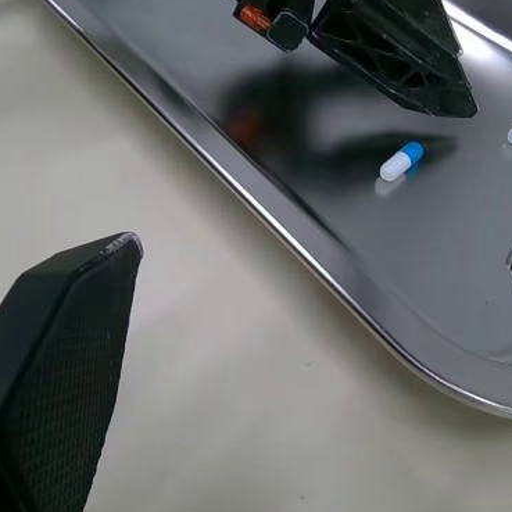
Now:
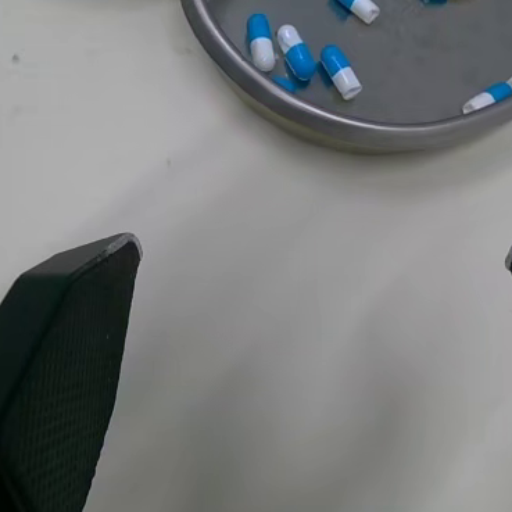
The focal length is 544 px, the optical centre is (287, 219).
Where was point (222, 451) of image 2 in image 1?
out of view
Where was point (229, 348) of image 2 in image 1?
out of view
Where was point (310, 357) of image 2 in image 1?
out of view
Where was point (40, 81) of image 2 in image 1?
out of view
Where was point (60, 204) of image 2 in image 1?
out of view
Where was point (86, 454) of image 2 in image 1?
on the gripper
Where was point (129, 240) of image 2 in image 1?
on the gripper
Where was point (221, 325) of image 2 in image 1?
out of view
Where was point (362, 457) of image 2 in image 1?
out of view
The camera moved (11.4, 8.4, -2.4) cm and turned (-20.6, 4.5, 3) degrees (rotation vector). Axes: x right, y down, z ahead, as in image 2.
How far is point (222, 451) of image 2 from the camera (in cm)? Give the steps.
Match in image 1: out of view, so can't triangulate
Depth by eye ≈ 13.1 cm
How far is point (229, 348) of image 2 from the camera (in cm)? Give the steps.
Match in image 1: out of view, so can't triangulate
Depth by eye ≈ 14.2 cm
